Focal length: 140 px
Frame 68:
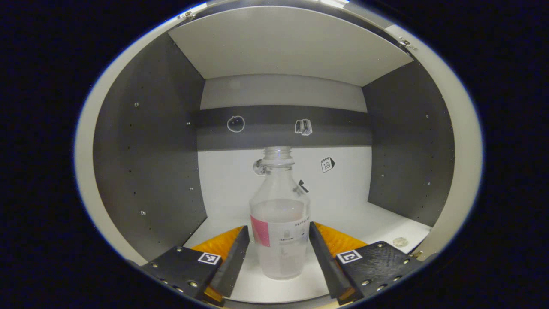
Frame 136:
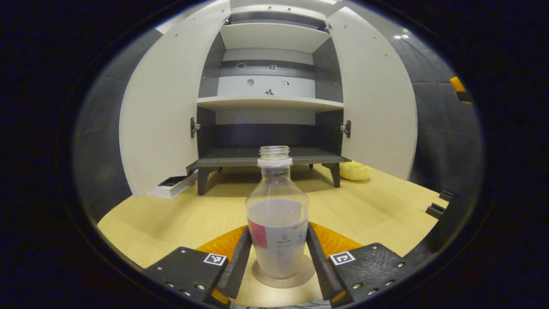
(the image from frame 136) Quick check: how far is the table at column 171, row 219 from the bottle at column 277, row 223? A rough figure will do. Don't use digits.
thirty-six centimetres

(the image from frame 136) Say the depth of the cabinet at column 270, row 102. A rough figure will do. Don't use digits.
forty-two centimetres

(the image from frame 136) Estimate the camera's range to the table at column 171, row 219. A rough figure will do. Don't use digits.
twenty-seven centimetres

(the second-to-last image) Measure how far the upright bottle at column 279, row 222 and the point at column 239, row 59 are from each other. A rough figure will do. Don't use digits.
thirty-eight centimetres

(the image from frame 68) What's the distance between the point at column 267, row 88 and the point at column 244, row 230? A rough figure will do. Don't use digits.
thirty-seven centimetres

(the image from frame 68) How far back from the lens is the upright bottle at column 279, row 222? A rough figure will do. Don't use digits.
eleven centimetres

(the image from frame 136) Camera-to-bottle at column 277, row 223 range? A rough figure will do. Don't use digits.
ten centimetres

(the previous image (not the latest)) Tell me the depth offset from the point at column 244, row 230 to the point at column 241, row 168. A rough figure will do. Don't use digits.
twenty centimetres

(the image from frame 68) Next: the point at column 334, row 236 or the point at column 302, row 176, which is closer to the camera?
the point at column 334, row 236

